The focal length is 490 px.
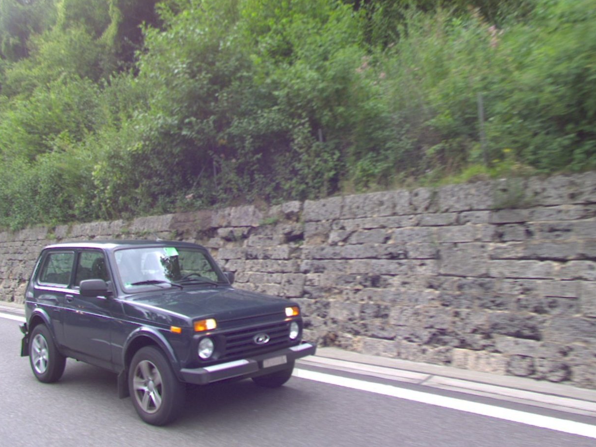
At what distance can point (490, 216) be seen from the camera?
235 inches

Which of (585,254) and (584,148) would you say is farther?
(584,148)

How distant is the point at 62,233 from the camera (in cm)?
1307

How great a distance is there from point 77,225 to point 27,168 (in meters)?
4.54

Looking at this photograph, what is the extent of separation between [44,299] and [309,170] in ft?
14.6

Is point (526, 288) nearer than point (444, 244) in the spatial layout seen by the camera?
Yes

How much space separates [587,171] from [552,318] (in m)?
1.59

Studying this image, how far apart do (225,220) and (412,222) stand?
3.74 m

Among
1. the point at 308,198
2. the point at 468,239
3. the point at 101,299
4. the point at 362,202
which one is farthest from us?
the point at 308,198

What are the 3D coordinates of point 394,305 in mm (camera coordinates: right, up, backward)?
(1244, -1037, -6399)

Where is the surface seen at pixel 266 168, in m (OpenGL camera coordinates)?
(-0.59, 0.97, -9.01)

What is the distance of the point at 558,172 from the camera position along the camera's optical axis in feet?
18.7

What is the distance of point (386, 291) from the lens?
6524mm

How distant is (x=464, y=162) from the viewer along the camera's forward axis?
7526 mm

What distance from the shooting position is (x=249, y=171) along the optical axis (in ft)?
29.6

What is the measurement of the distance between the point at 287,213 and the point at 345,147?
1.39 m

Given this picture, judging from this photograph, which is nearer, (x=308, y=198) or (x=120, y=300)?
(x=120, y=300)

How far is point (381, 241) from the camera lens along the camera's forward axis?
268 inches

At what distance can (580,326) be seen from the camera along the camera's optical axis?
200 inches

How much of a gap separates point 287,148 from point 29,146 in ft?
40.5

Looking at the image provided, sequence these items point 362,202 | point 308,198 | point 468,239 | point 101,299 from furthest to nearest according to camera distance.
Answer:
1. point 308,198
2. point 362,202
3. point 468,239
4. point 101,299

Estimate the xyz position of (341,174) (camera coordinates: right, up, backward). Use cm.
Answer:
(71, 79, -828)

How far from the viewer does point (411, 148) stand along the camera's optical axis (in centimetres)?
802
